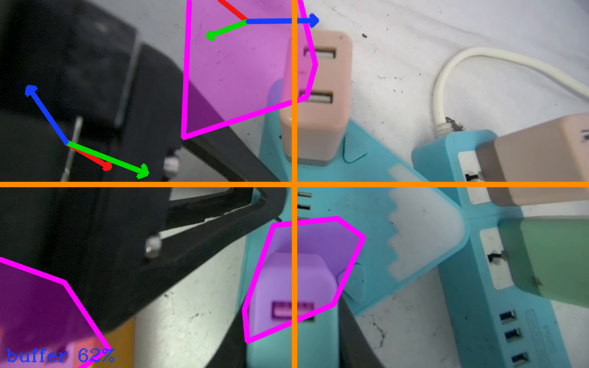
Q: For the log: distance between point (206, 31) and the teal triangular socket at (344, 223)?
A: About 6.6 inches
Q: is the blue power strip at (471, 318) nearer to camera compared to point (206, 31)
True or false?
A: True
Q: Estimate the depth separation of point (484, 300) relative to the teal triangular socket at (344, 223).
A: About 0.8 inches
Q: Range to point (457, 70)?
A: About 7.9 inches
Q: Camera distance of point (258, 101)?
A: About 6.2 inches
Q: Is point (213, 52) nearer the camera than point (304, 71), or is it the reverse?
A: Point (304, 71)
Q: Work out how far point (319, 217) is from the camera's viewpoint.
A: About 4.2 inches
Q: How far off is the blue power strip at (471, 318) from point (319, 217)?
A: About 5.0 inches
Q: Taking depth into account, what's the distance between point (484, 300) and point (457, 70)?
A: About 7.4 inches
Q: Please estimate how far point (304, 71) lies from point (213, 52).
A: About 4.6 inches
